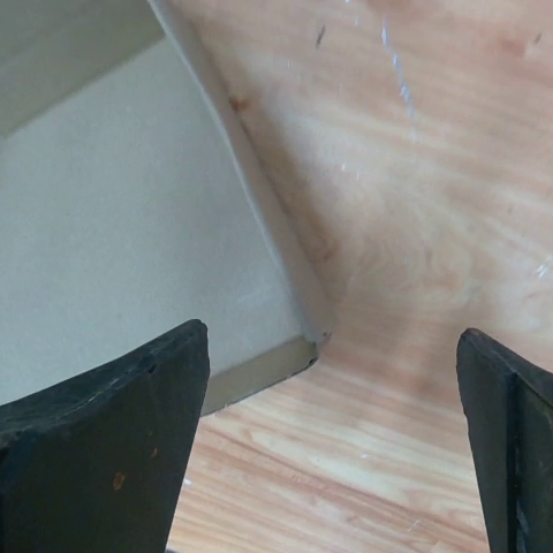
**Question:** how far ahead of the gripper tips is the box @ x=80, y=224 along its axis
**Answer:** approximately 6.8 centimeters

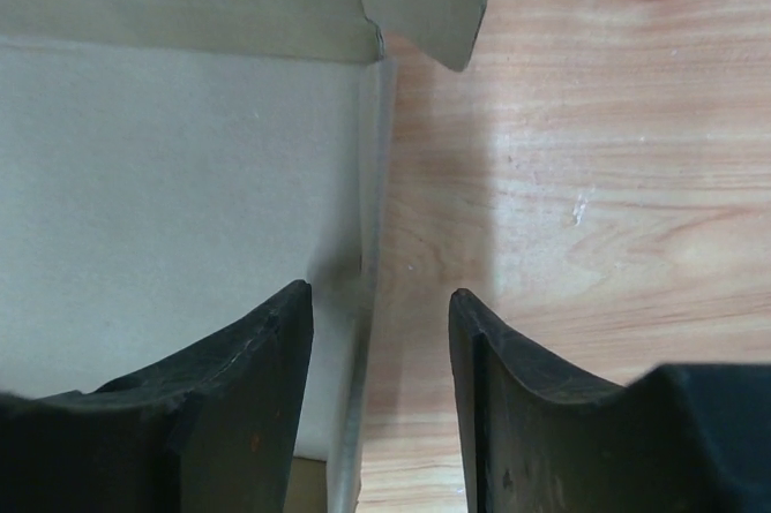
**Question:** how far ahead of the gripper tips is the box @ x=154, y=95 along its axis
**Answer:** approximately 3.9 centimeters

